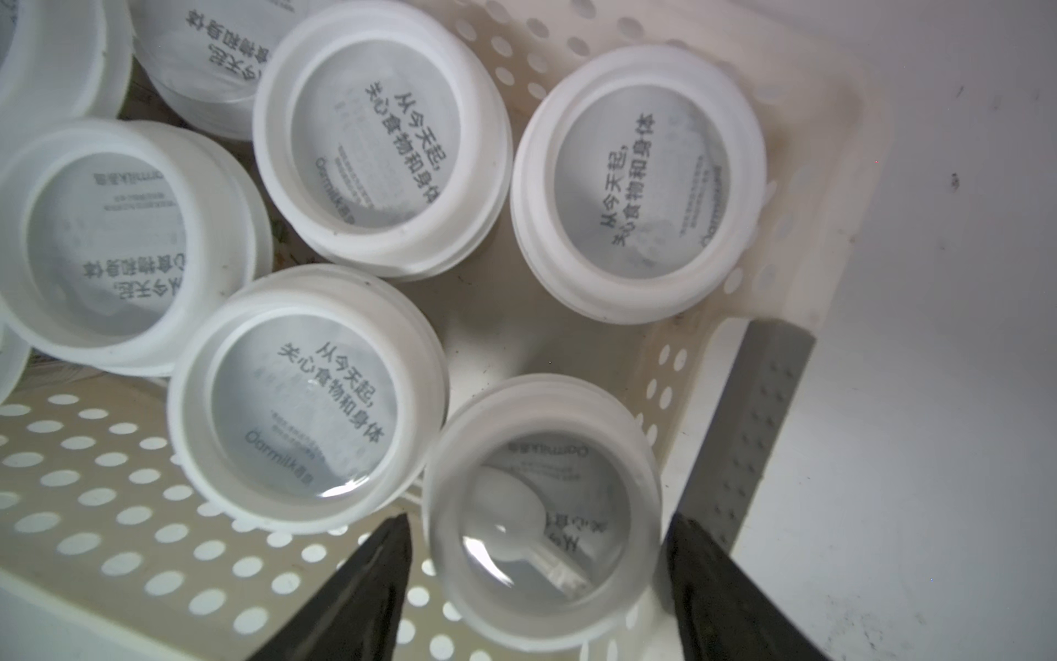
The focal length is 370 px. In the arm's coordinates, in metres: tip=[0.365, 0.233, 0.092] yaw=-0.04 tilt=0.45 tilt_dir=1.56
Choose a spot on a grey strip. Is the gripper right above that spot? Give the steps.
Grey strip: pixel (750, 435)
Spot straight below the gripper: (536, 434)
Error right in the picture ~ 0.056 m
Error up in the picture ~ 0.024 m
Picture right, in the arm's axes = (cos(yaw), sin(yaw)) = (cos(-0.04), sin(-0.04)) = (0.999, -0.040)
Picture up, in the arm's axes = (-sin(yaw), cos(yaw)) = (0.040, 0.999)
Move = error right * picture right + error up * picture up = 0.056 * (0.999, -0.040) + 0.024 * (0.040, 0.999) = (0.057, 0.022) m
Target = tip + move = (0.365, 0.233) + (0.057, 0.022) = (0.422, 0.255) m
Distance to move = sqrt(0.057**2 + 0.022**2) = 0.061 m
Lined up (within 0.02 m)? 0.061 >= 0.02, so no
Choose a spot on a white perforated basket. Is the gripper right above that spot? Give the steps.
White perforated basket: pixel (115, 515)
Spot straight below the gripper: (536, 434)
Error right in the picture ~ -0.149 m
Error up in the picture ~ -0.013 m
Picture right, in the arm's axes = (cos(yaw), sin(yaw)) = (cos(-0.04), sin(-0.04)) = (0.999, -0.040)
Picture up, in the arm's axes = (-sin(yaw), cos(yaw)) = (0.040, 0.999)
Move = error right * picture right + error up * picture up = -0.149 * (0.999, -0.040) + (-0.013) * (0.040, 0.999) = (-0.149, -0.007) m
Target = tip + move = (0.365, 0.233) + (-0.149, -0.007) = (0.216, 0.226) m
Distance to move = sqrt((-0.149)**2 + (-0.007)**2) = 0.149 m
Lined up (within 0.02 m)? 0.149 >= 0.02, so no
